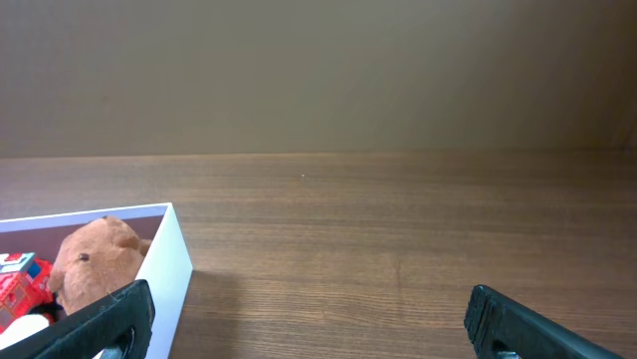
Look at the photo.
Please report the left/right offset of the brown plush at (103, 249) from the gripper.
16.9 centimetres left or so.
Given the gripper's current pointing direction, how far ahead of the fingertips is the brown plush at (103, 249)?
That'd be 13.4 centimetres.
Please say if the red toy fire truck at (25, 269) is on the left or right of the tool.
It's left for the red toy fire truck at (25, 269).
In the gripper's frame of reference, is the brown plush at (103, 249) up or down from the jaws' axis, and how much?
For the arm to point straight at the brown plush at (103, 249), its up/down shift in the gripper's own frame is 8.5 centimetres down.
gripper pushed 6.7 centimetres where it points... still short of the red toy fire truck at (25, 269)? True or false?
true
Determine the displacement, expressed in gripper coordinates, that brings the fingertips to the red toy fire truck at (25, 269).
In the end effector's own frame, reaching the red toy fire truck at (25, 269) takes a move of 26.3 centimetres left, 12.4 centimetres down and 15.5 centimetres forward.
